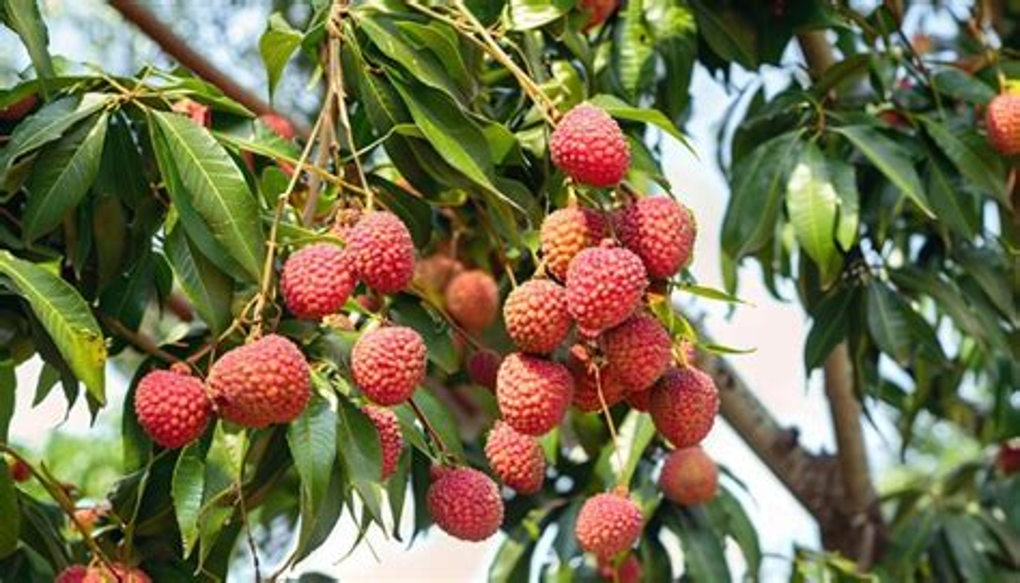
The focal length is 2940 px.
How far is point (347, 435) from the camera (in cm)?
125.9
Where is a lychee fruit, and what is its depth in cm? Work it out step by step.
Position in the image: (261, 384)
Edge pixels: (214, 396), (308, 371)
Size in the image = √((308 - 214)² + (396 - 371)²) = 97 px
Actual size ≈ 4.0 cm
Distance from the camera = focal length × actual size / size in the image = 2940 × 4.0 / 97 = 121.2 cm
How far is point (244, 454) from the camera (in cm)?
133.4
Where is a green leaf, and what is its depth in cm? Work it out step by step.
Position in the image: (214, 190)
Edge pixels: (164, 112), (261, 272)
Size in the image = √((261 - 164)² + (272 - 112)²) = 187 px
Actual size ≈ 8.1 cm
Distance from the camera = focal length × actual size / size in the image = 2940 × 8.1 / 187 = 127.3 cm
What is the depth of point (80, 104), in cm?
136.3
